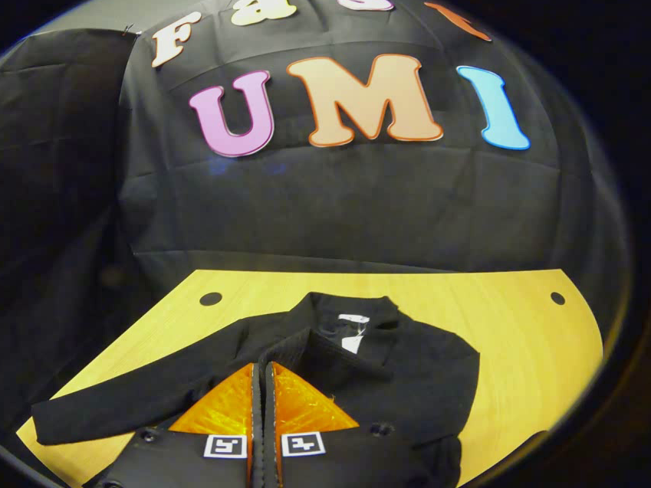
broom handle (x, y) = Not visible
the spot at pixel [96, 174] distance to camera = 0.607 m
